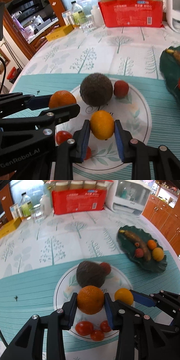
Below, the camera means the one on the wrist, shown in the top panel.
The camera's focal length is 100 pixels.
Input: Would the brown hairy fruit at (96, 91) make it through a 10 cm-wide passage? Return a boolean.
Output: True
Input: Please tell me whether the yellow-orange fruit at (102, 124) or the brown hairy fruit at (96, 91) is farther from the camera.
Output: Of the yellow-orange fruit at (102, 124) and the brown hairy fruit at (96, 91), the more distant from the viewpoint is the brown hairy fruit.
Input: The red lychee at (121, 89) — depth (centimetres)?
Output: The red lychee at (121, 89) is at a depth of 17.6 cm.
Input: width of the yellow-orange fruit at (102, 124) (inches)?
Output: The physical width of the yellow-orange fruit at (102, 124) comes out to 1.1 in.
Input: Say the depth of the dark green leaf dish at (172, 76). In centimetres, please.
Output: In this image, the depth of the dark green leaf dish at (172, 76) is roughly 17.6 cm.
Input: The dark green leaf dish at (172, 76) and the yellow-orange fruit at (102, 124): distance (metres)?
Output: As the crow flies, the dark green leaf dish at (172, 76) to the yellow-orange fruit at (102, 124) is 0.189 m.
